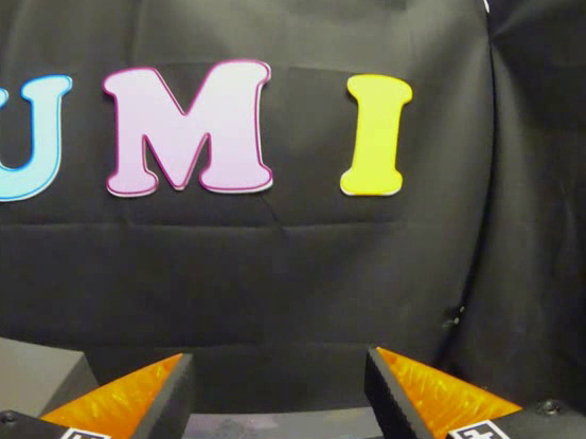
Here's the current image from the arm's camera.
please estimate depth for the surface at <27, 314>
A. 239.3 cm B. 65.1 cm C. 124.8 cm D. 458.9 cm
B.

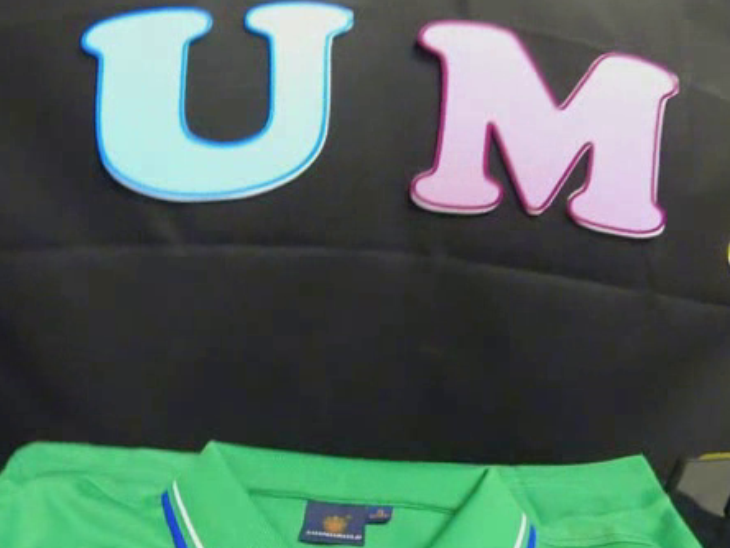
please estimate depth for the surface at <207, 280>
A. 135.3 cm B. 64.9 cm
B.

